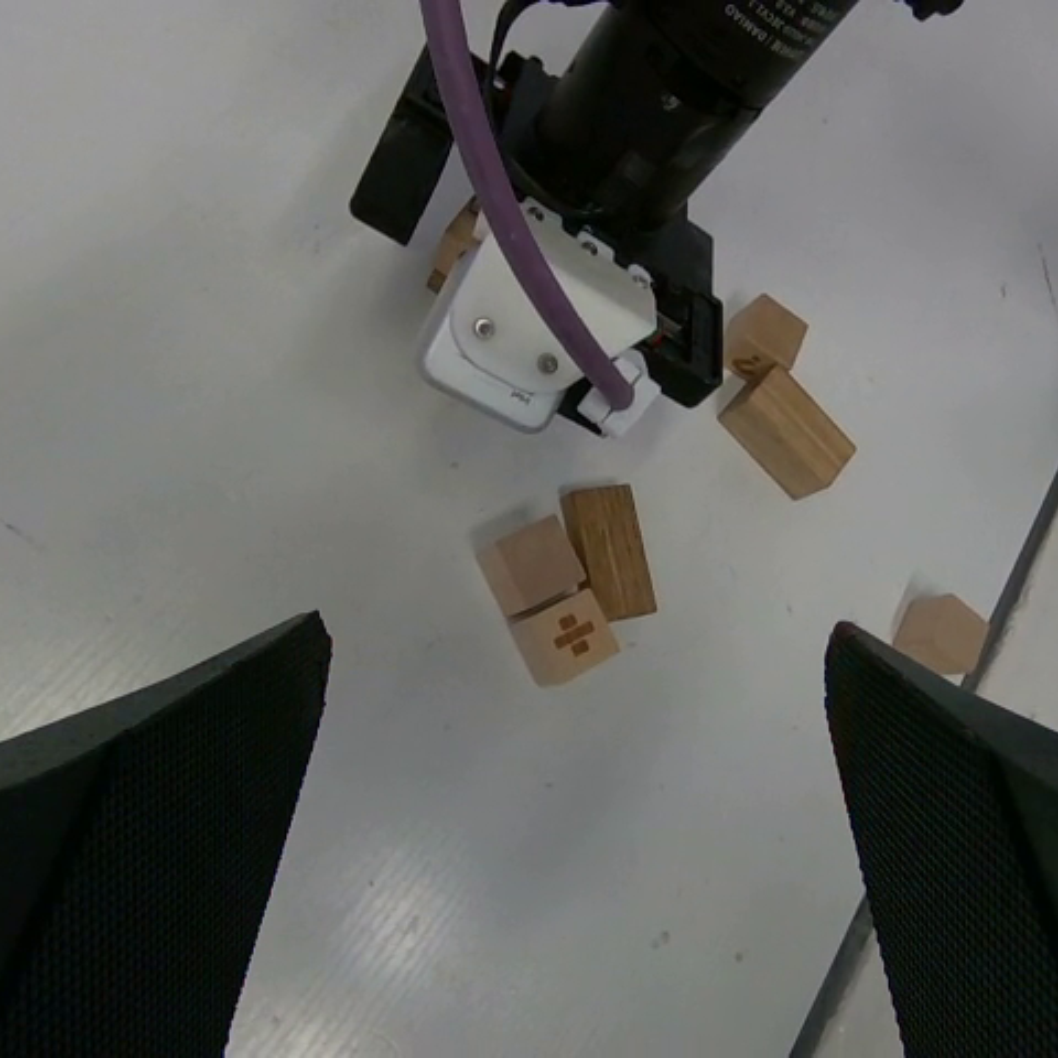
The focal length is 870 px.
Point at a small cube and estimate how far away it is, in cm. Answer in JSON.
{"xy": [567, 640], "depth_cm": 35.0}
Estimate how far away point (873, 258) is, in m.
0.503
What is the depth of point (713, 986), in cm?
37.6
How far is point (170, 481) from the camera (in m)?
0.329
